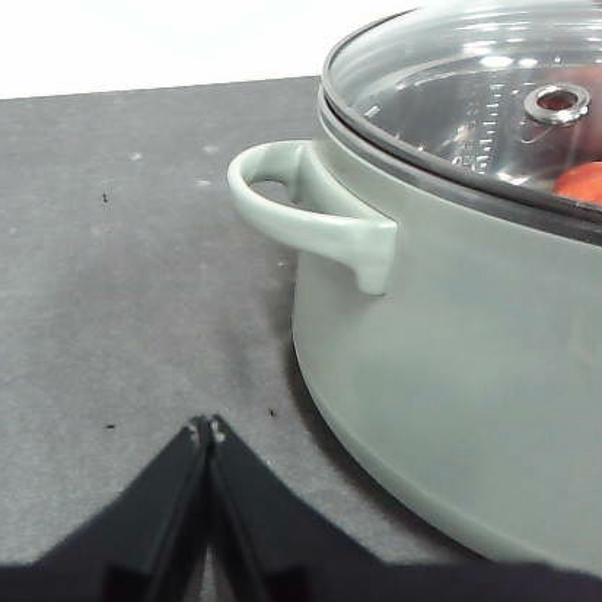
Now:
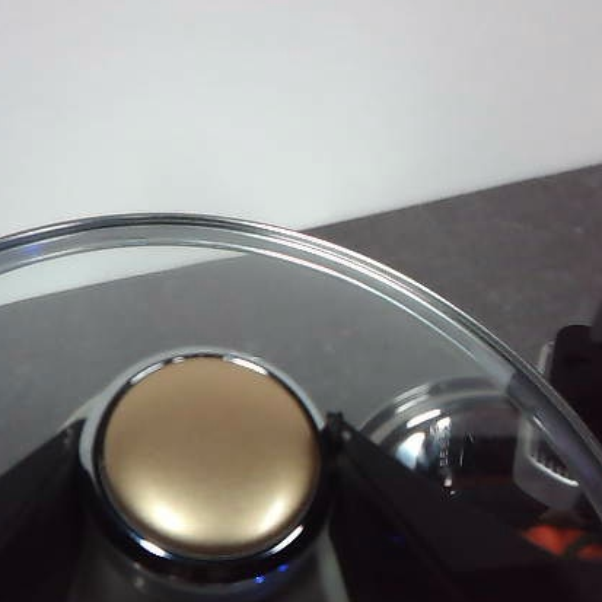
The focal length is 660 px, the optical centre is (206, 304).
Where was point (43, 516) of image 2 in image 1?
on the gripper
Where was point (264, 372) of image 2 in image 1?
moved
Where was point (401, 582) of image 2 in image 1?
on the gripper
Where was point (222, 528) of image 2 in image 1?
out of view
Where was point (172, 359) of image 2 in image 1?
moved
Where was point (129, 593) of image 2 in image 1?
moved
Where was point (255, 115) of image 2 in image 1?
out of view
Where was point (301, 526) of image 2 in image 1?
moved
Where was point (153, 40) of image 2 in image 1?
out of view
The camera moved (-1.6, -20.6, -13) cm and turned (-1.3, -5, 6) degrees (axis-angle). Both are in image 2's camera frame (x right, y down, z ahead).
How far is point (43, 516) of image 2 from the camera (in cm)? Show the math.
Match in image 1: it moves with the camera, so can't triangulate
Depth by eye ≈ 9.6 cm
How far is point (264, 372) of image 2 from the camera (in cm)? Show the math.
Match in image 1: it moved, so can't triangulate
Depth by eye ≈ 11.5 cm
